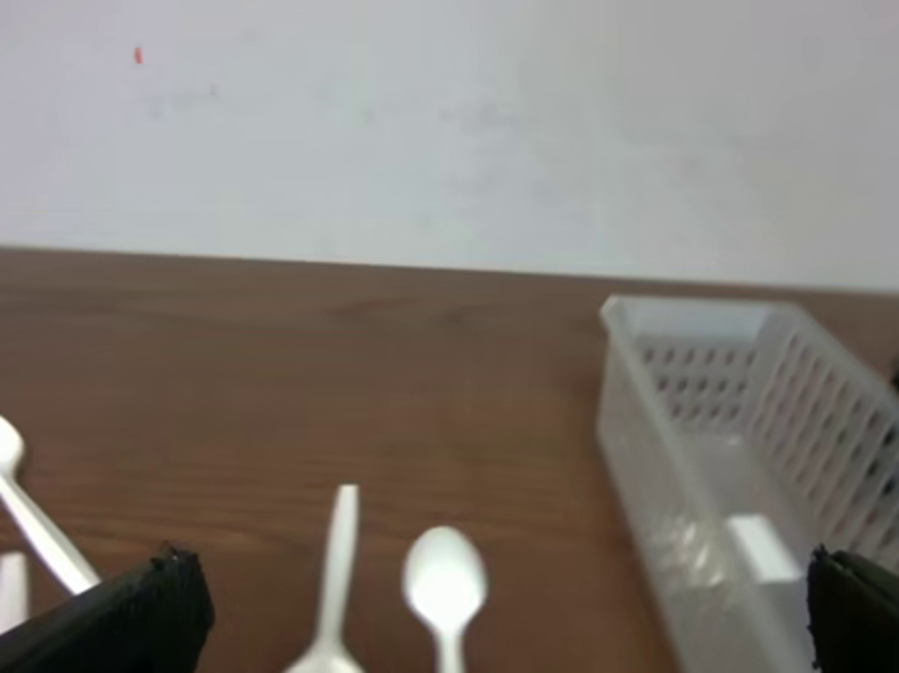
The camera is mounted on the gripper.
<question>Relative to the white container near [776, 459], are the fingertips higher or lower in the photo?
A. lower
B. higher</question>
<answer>A. lower</answer>
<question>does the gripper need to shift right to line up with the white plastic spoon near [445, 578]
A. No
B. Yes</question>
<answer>A. No</answer>
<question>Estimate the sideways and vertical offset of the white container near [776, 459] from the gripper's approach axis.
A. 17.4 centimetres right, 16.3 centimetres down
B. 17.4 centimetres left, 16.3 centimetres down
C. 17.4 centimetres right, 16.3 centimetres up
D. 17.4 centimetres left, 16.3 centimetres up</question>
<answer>A. 17.4 centimetres right, 16.3 centimetres down</answer>
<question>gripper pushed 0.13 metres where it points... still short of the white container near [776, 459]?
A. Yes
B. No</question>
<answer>A. Yes</answer>
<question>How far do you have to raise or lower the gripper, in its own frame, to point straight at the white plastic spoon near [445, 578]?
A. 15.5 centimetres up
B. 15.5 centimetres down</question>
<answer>B. 15.5 centimetres down</answer>
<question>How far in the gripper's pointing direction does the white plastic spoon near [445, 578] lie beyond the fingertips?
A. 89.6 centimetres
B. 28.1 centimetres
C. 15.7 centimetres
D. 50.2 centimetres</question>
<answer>C. 15.7 centimetres</answer>
